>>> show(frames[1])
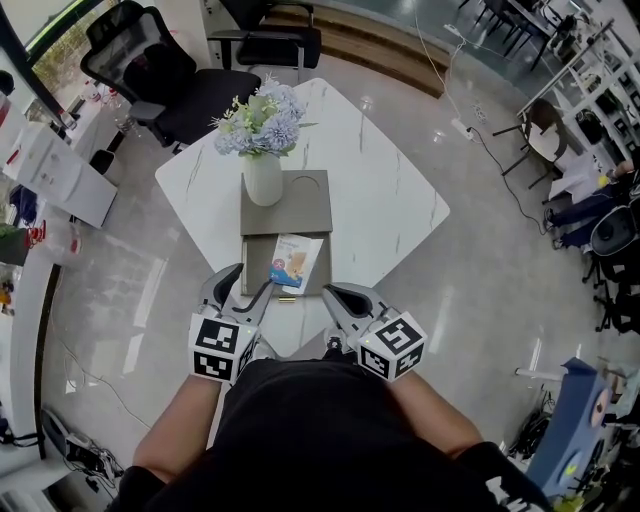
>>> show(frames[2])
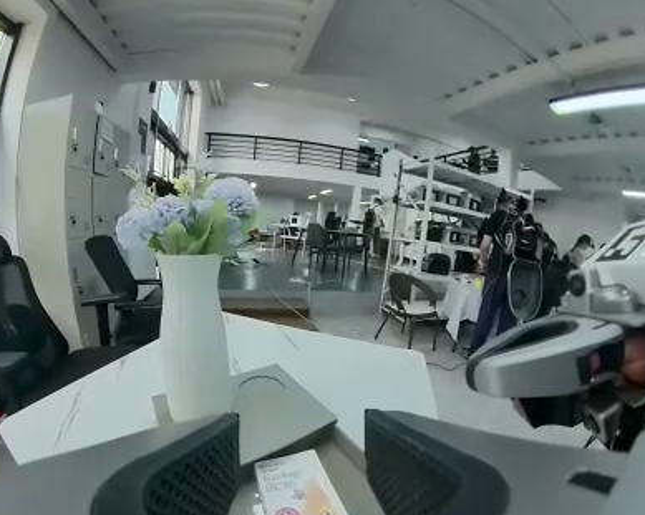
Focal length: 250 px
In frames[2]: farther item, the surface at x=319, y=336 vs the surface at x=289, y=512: The surface at x=319, y=336.
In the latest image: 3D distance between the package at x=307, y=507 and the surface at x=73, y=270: 181.0 cm.
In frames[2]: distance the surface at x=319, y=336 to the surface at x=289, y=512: 53.1 cm.
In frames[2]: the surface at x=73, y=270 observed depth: 114.4 cm.
